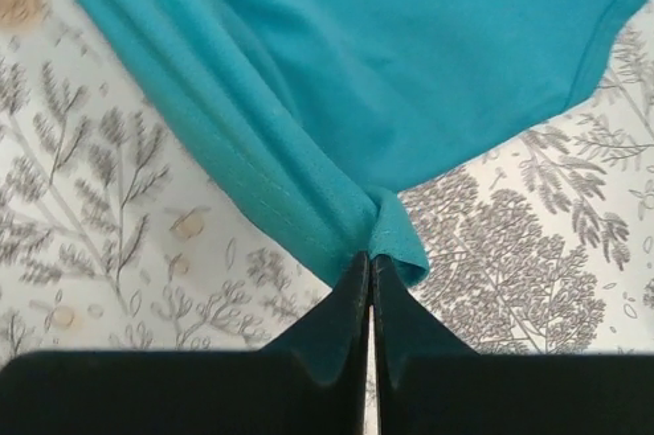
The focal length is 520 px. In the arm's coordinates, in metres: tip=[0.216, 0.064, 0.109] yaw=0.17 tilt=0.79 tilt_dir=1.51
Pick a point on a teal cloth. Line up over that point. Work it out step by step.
Teal cloth: pixel (339, 35)
Where the gripper would land: (328, 214)
Offset right in the image ≈ 0.005 m
Offset up in the image ≈ 0.082 m
Image right, in the arm's axes = (cos(yaw), sin(yaw)) = (cos(0.17), sin(0.17)) = (0.986, 0.169)
Image up, in the arm's axes = (-sin(yaw), cos(yaw)) = (-0.169, 0.986)
Move = offset right × image right + offset up × image up = 0.005 × (0.986, 0.169) + 0.082 × (-0.169, 0.986) = (-0.009, 0.082) m
Target = tip + move = (0.216, 0.064) + (-0.009, 0.082) = (0.207, 0.146) m
Distance to move = √((-0.009)² + 0.082²) = 0.082 m
Already lined up (within 0.02 m)? 0.082 ≥ 0.02, so no
